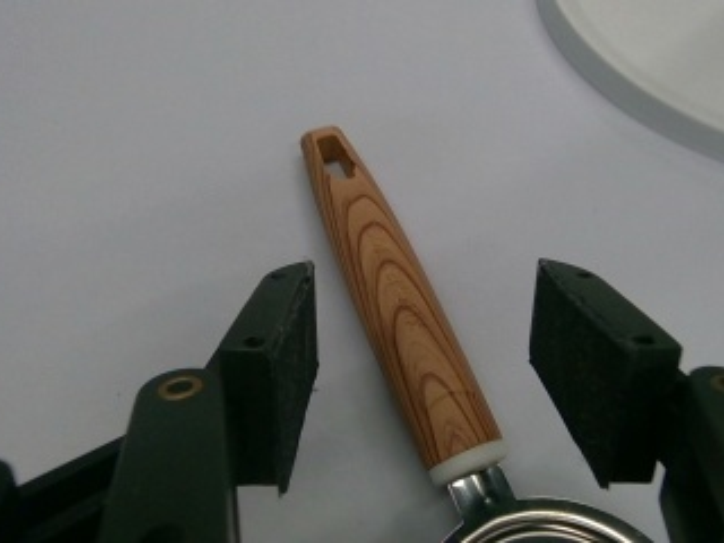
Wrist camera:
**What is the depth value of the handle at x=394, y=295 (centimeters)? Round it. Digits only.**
13

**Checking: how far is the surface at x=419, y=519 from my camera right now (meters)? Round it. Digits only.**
0.12

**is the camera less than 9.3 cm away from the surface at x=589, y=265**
No

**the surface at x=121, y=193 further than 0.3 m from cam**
No

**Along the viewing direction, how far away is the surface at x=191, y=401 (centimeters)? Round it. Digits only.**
7

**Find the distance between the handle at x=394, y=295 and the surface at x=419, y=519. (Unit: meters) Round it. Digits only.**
0.06

